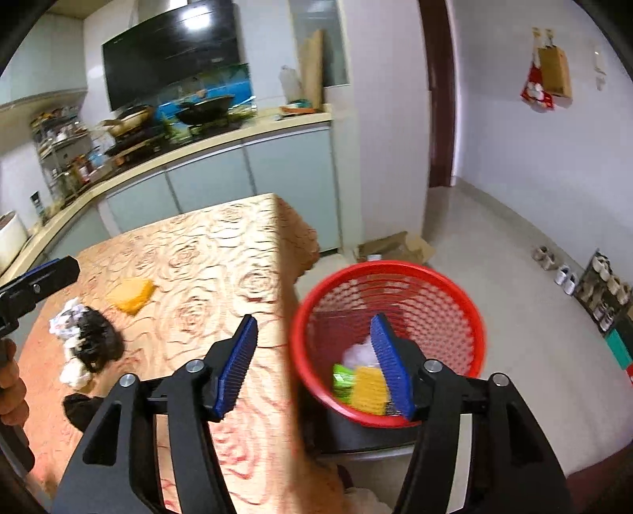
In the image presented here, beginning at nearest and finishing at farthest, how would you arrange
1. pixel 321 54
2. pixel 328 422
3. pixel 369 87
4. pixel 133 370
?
pixel 133 370 → pixel 328 422 → pixel 369 87 → pixel 321 54

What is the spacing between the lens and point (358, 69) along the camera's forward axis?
1.957ft

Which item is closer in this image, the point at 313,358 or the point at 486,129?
the point at 313,358

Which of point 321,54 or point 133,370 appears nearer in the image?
point 133,370

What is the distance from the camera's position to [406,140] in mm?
787

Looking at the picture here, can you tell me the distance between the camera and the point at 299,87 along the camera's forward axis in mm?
1155

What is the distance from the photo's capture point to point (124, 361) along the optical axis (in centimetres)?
21.3

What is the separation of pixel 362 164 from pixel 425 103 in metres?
0.360

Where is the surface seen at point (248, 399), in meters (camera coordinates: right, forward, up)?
(-0.058, 0.182, -0.122)

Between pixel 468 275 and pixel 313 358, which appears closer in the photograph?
pixel 313 358

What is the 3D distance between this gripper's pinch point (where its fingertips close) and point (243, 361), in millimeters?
50

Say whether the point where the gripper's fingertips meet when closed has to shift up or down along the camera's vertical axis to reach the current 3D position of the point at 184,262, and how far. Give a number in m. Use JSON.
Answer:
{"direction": "up", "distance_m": 0.032}

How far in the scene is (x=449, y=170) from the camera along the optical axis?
75.57 inches

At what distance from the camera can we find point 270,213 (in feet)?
1.446

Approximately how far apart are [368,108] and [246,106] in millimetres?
904

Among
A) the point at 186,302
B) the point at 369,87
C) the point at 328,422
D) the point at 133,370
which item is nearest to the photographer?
the point at 133,370

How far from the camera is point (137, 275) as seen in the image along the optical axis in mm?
347

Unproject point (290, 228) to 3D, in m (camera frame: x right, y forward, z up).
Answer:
(-0.057, 0.578, 0.075)

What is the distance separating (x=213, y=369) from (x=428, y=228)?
166.1cm

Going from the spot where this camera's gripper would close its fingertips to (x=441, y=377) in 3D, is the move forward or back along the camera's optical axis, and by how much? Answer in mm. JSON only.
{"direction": "back", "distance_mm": 63}

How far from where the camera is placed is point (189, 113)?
0.854 metres

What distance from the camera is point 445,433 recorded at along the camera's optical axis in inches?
1.79

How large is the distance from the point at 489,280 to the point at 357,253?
2.549ft

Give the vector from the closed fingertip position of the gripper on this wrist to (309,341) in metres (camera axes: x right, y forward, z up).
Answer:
(-0.007, 0.124, -0.052)

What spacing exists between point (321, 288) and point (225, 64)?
1.419 meters

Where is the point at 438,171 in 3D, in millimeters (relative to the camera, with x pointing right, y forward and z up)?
(1125, 1906, 808)

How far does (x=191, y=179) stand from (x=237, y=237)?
0.731m
